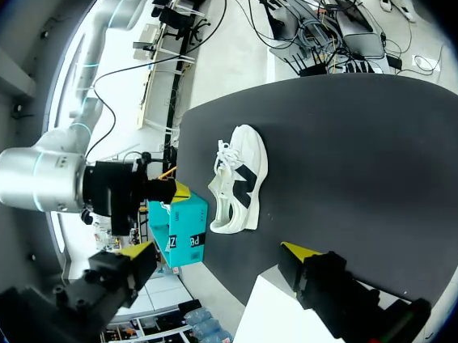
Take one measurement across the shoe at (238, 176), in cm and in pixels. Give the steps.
True size ≈ 28.0 cm
Edge pixels: (227, 233), (248, 126)
Apparent size = sqrt((248 - 227)^2 + (233 - 126)^2) = 109 px
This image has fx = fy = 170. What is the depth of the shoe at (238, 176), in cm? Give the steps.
Distance from the camera = focal length * true size / apparent size = 170 * 28.0 / 109 = 43.7 cm
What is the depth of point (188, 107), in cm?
268.3
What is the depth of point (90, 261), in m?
0.062
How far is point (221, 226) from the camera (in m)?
0.427
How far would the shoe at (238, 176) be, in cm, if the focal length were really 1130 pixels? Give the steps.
Distance from the camera = focal length * true size / apparent size = 1130 * 28.0 / 109 = 290.3 cm
